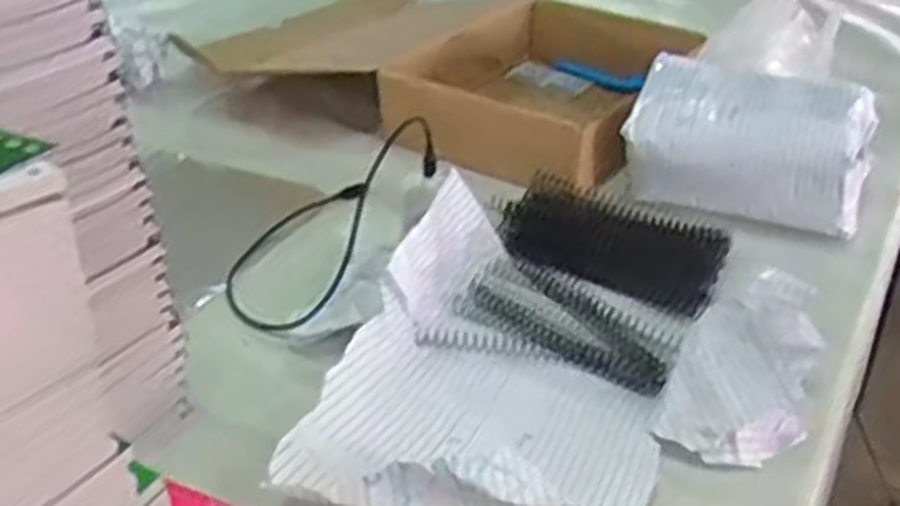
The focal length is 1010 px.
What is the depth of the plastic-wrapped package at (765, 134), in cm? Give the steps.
Edge pixels: (624, 122), (870, 170)
Real size: about 20.4 cm
Size in the image = sqrt((870 - 624)^2 + (170 - 122)^2) = 251 px
Distance from the camera = focal length * real size / size in the image = 1010 * 20.4 / 251 = 82.1 cm
